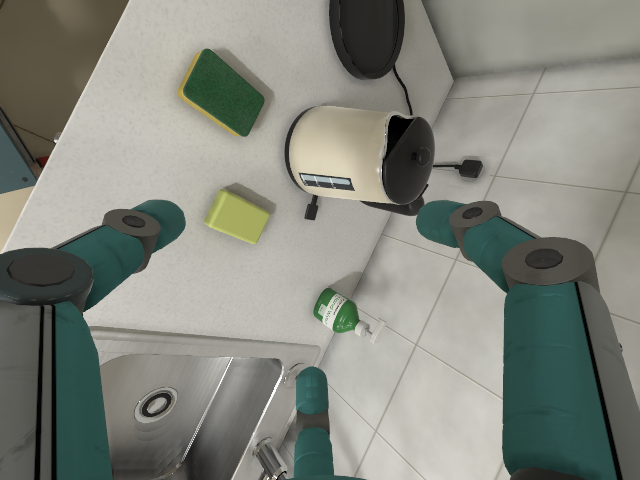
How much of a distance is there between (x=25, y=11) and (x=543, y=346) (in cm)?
137.6

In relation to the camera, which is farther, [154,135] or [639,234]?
[639,234]

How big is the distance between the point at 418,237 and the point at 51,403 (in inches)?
26.93

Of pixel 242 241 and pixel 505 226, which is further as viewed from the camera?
pixel 242 241

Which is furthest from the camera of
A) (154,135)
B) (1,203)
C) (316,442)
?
(1,203)

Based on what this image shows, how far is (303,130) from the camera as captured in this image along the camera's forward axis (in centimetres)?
44.7

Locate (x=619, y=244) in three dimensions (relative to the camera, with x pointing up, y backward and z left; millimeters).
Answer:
(-7, -451, -480)

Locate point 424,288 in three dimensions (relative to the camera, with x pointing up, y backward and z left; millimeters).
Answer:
(-108, -625, -232)

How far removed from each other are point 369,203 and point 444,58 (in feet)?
1.49

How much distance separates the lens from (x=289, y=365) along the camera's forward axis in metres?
0.65

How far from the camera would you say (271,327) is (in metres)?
0.58

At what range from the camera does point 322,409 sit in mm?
176

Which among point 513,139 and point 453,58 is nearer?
point 513,139

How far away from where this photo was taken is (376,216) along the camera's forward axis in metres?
0.71

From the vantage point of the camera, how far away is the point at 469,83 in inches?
28.39

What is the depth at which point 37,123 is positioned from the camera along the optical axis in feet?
2.97

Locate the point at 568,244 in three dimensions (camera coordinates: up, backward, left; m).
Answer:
(-0.001, -0.082, -0.073)

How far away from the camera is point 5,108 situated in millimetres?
853

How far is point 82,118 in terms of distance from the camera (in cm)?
30.8

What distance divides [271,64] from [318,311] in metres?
0.48

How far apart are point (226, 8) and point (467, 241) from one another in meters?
0.43

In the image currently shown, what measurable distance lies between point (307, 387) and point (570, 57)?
79.5cm

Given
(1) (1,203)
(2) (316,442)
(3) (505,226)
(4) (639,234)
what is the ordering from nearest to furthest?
(3) (505,226), (2) (316,442), (4) (639,234), (1) (1,203)
